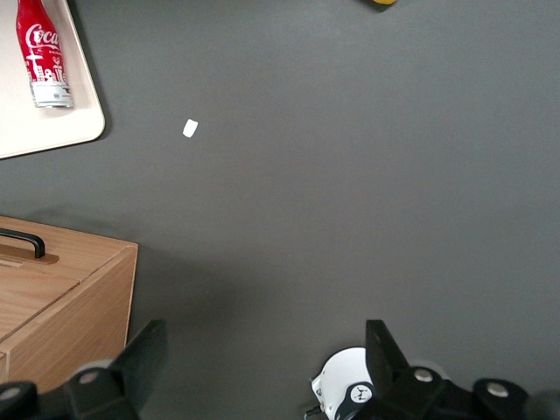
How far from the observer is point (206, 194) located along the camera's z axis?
618 millimetres

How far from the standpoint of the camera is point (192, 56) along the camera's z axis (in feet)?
1.841

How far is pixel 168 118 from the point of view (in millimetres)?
584

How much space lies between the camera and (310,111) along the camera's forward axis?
1.922 feet

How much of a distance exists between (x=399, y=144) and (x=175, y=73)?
1.338 feet

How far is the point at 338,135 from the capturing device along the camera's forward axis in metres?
0.596

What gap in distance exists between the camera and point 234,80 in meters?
0.571

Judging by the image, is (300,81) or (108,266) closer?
(108,266)

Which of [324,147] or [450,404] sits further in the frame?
[324,147]

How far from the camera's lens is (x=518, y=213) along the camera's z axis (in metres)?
0.638

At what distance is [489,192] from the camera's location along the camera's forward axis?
24.68 inches

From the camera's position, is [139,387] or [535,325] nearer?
[139,387]

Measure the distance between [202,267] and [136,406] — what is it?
551mm

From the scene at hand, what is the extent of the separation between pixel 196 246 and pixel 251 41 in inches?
14.82

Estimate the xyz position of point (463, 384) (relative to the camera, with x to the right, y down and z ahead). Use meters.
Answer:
(0.392, 0.381, 0.729)

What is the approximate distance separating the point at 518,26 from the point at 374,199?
36.9 centimetres

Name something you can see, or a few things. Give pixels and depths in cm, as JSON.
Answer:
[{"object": "tray", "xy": [35, 131], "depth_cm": 58.7}]

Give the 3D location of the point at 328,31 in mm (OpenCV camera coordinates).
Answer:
(74, -296, 555)
